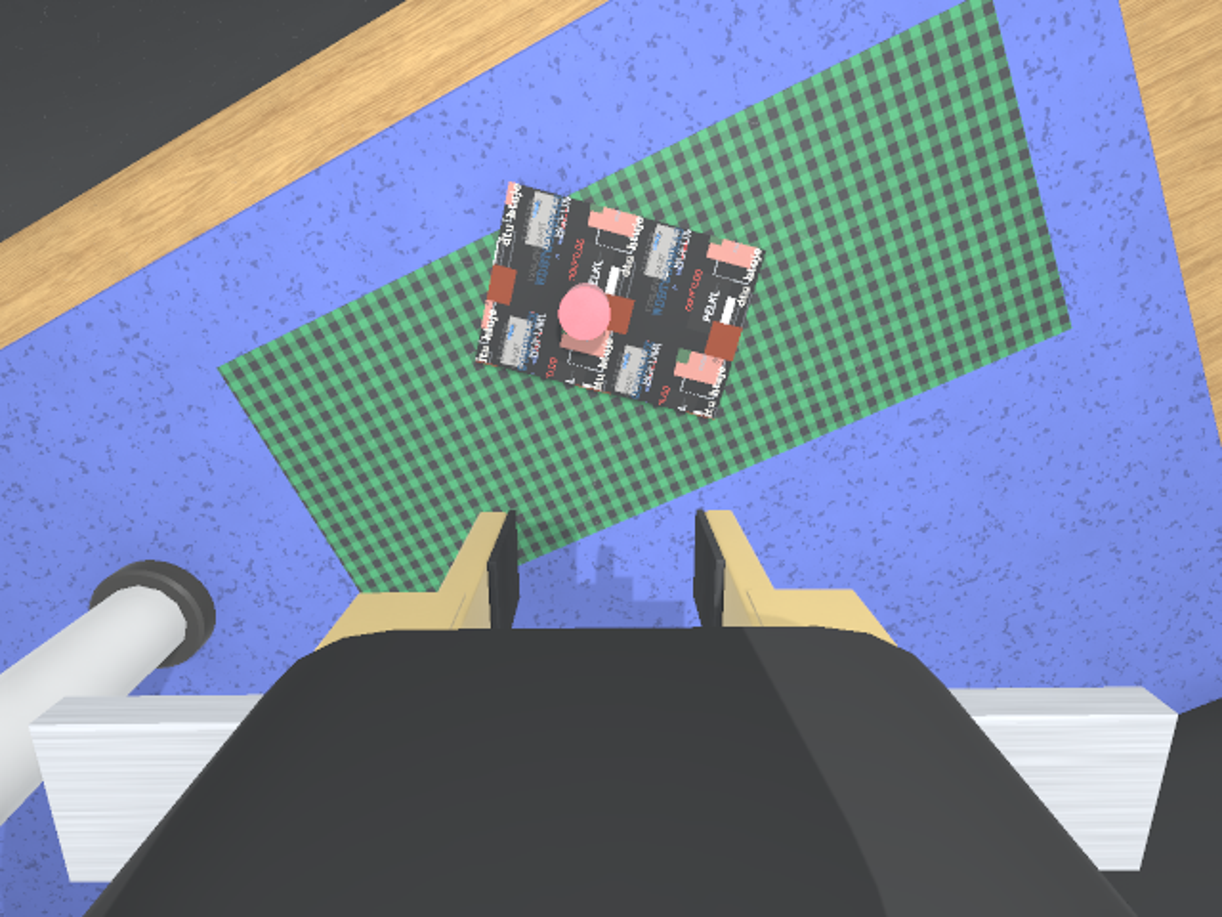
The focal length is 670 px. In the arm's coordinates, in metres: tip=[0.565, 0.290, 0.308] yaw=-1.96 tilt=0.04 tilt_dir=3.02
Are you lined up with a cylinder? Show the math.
Cylinder: pixel (585, 312)
Where the gripper would land: (599, 340)
Error right in the picture ≈ -0.008 m
Error up in the picture ≈ 0.025 m
Picture right, in the arm's axes = (cos(yaw), sin(yaw)) = (cos(-1.96), sin(-1.96)) = (-0.379, -0.925)
Picture up, in the arm's axes = (-sin(yaw), cos(yaw)) = (0.925, -0.379)
Move = error right × picture right + error up × picture up = -0.008 × (-0.379, -0.925) + 0.025 × (0.925, -0.379) = (0.026, -0.002) m
New position = tip + move = (0.565, 0.290) + (0.026, -0.002) = (0.591, 0.288) m
Distance to move = √(0.026² + (-0.002)²) = 0.026 m
Lined up (within 0.02 m)? 0.026 ≥ 0.02, so no
